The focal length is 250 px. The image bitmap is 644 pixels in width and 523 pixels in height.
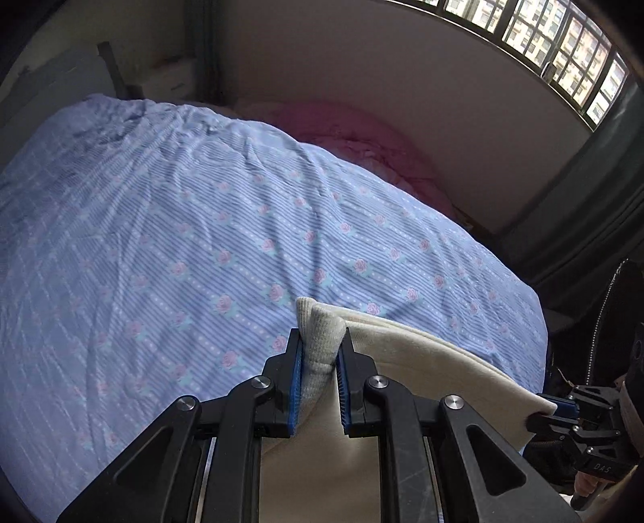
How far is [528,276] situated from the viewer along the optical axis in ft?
3.242

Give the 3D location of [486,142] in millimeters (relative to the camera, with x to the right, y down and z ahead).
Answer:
(762, -595, 827)

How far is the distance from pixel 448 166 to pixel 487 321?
3.283 feet

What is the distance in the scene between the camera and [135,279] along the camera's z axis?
0.913ft

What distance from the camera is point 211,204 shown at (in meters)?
0.354

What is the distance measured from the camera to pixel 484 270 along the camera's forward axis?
38.9 centimetres

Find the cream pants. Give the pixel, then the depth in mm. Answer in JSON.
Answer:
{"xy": [423, 370], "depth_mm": 114}

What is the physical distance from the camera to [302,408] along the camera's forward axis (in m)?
0.099

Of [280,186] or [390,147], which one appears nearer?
[280,186]

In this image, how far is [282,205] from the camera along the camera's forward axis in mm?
371

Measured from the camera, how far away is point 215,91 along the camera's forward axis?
1.175 m

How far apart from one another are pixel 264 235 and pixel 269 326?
13.2 cm

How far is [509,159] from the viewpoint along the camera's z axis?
0.808 m

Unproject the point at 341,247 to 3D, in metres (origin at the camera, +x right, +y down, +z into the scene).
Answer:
(0.032, -0.036, 0.350)

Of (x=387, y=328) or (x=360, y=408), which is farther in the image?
(x=387, y=328)

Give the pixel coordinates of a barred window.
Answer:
(543, 44)

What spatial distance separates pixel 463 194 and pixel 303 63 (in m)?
1.074

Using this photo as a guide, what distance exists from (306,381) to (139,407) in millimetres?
264

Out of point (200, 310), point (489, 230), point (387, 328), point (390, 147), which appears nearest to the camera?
point (387, 328)
